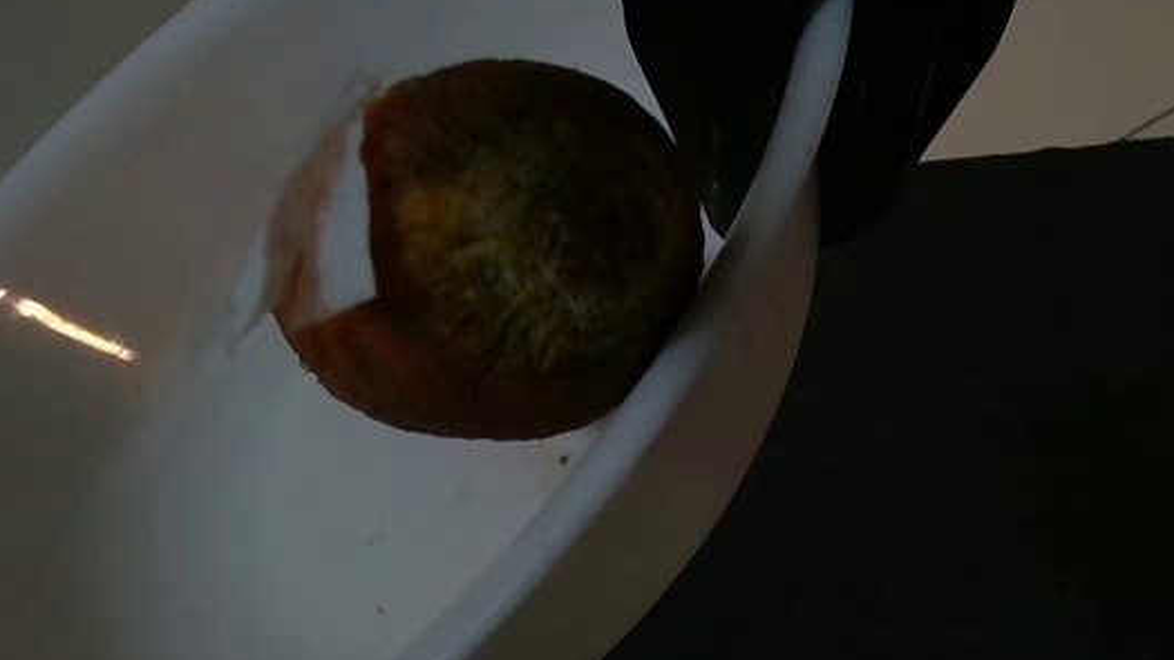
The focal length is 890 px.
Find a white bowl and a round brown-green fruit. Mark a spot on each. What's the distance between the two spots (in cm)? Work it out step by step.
White bowl: at (269, 594), depth ≈ 13.9 cm
Round brown-green fruit: at (537, 231), depth ≈ 7.0 cm
Gap across the image ≈ 7.4 cm
Depth gap = 13.9 − 7.0 = 6.9 cm
Distance = √(gap across the image² + depth gap²) = √(7.4² + 6.9²) = 10.1 cm
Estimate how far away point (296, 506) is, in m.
0.147
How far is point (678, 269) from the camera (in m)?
0.073
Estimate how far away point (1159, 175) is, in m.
0.515
